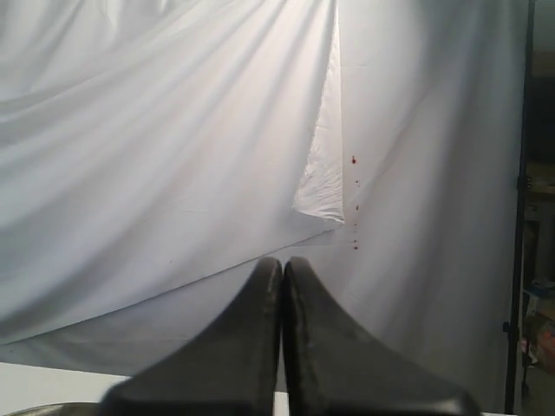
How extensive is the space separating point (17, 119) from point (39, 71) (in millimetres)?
149

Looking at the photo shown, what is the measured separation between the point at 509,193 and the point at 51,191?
1308 millimetres

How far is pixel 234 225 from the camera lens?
1.238 meters

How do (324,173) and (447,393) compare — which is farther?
(324,173)

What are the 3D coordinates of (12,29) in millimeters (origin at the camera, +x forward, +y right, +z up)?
(1214, -744, 452)

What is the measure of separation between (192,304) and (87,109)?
2.090 feet

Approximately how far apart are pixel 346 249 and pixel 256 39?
2.161 feet

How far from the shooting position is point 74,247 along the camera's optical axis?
1.243m

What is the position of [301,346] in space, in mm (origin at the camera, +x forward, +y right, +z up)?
(74, 4, -27)

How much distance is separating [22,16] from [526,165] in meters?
1.474

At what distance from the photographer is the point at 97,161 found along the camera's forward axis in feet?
4.047

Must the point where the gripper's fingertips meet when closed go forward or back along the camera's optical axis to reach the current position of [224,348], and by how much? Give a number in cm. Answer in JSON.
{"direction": "back", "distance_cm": 5.0}

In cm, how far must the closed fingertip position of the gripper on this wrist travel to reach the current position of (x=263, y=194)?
111.2

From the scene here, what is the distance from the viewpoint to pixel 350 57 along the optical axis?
1.235 m

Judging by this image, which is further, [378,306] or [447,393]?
[378,306]

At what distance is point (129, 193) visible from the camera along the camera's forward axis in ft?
4.050

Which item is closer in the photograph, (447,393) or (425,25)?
(447,393)

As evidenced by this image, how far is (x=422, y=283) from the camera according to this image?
1237mm

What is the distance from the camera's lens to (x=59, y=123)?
123.3cm

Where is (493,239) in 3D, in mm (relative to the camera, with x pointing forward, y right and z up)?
(1229, 619, -141)

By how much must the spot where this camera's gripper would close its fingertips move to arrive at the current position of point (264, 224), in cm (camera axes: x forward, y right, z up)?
(111.7, -3.5, -6.4)

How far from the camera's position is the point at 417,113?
4.048 ft

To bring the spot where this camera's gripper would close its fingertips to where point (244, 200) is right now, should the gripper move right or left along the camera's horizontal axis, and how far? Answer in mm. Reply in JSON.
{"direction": "left", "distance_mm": 96}

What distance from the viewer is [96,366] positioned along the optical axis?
1263 mm

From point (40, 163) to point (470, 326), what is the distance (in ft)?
4.322
